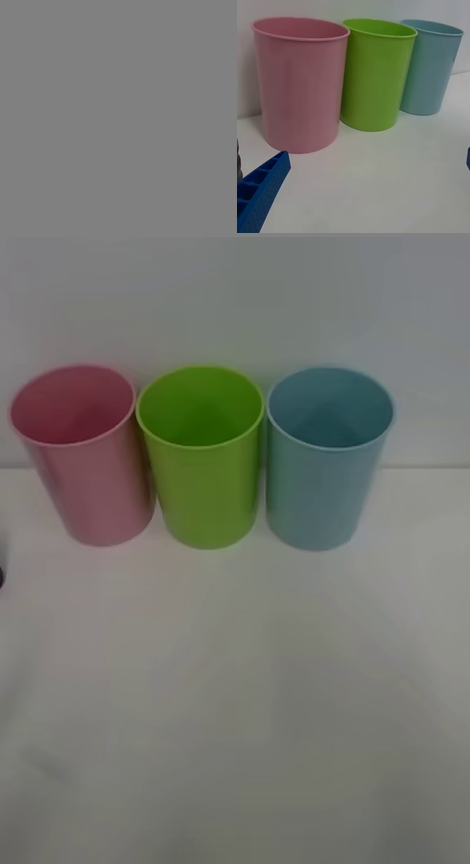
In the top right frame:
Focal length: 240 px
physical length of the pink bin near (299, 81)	26.6 cm
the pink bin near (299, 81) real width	14.4 cm
